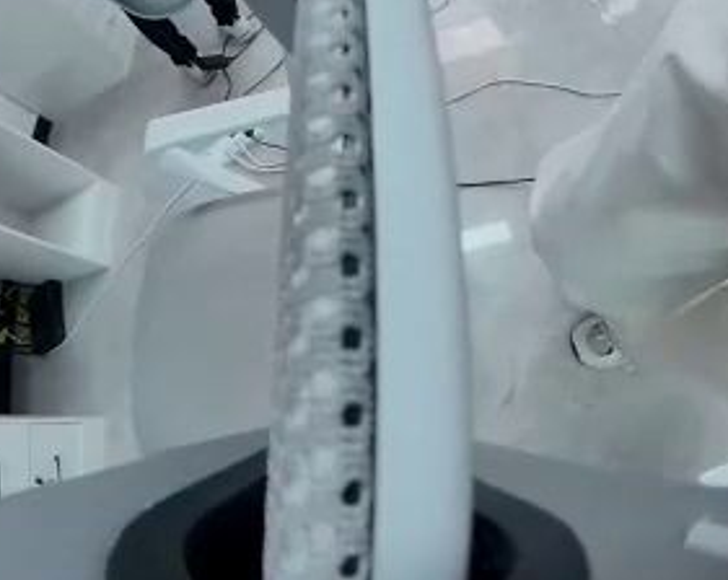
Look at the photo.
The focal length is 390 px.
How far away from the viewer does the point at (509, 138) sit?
approximately 35.4 inches

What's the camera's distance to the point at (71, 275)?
approximately 48.2 inches

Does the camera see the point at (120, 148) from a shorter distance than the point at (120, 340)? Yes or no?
no

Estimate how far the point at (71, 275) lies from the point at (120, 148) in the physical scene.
approximately 21.3 inches

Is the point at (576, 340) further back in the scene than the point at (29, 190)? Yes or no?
no

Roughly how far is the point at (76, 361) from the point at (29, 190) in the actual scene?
approximately 25.8 inches

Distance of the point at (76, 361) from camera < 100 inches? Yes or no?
yes

